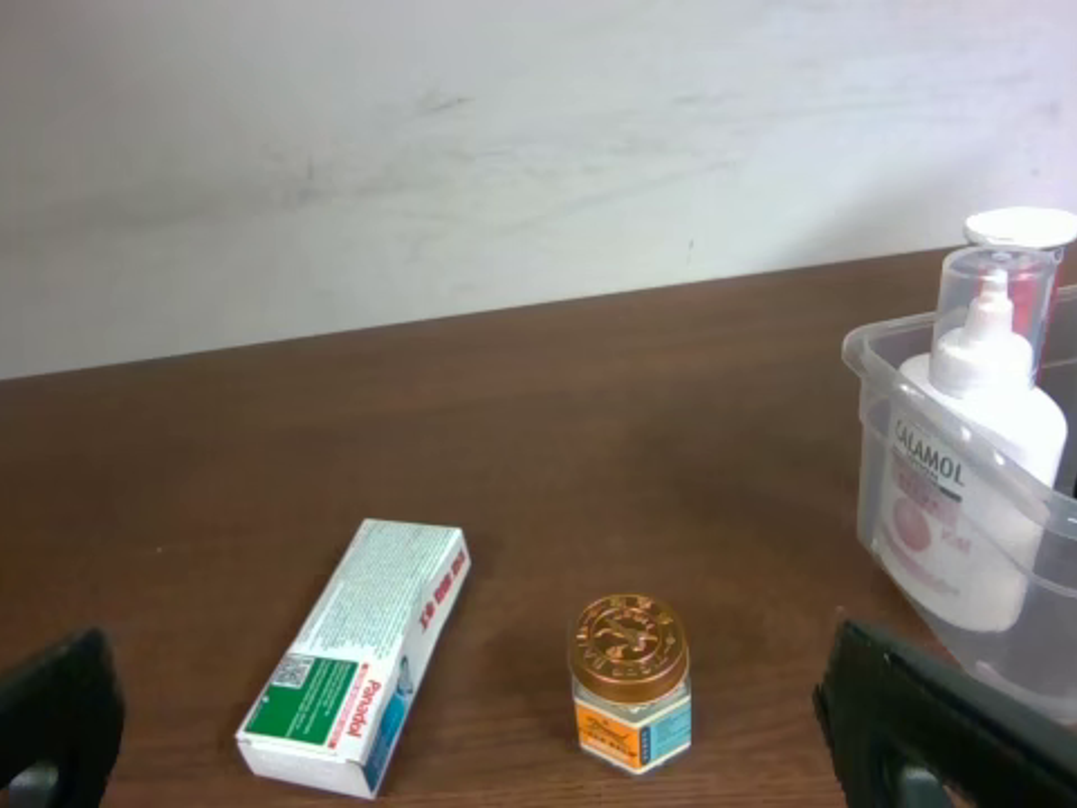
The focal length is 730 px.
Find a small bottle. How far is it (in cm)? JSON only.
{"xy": [956, 537], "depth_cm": 25.6}
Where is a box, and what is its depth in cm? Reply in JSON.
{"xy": [319, 732], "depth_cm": 25.8}
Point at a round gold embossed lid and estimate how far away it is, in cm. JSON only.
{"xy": [627, 643], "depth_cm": 24.1}
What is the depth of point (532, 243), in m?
0.603
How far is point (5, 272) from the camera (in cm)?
62.7
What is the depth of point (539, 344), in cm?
56.0
